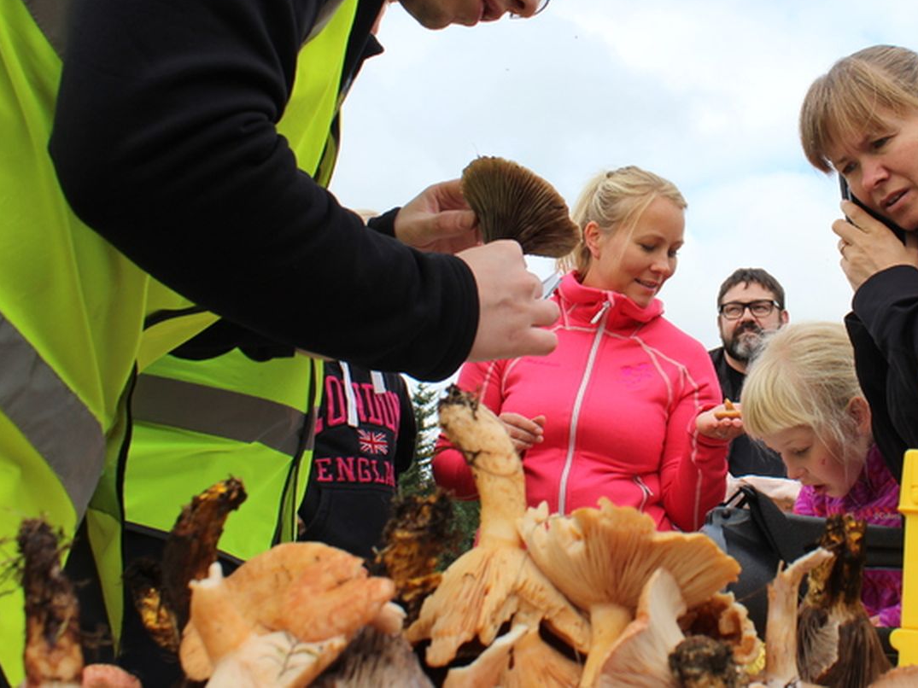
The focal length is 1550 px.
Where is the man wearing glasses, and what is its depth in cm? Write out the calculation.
Position in the image: (739, 348)
Endpoints: (747, 266), (758, 485)
Span in the image = sqrt((758 - 747)^2 + (485 - 266)^2) = 219 px
Real span: about 49.5 cm
Depth = focal length * real span / span in the image = 1550 * 49.5 / 219 = 350.3 cm
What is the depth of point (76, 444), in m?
1.086
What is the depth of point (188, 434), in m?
1.303
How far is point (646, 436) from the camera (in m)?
2.397
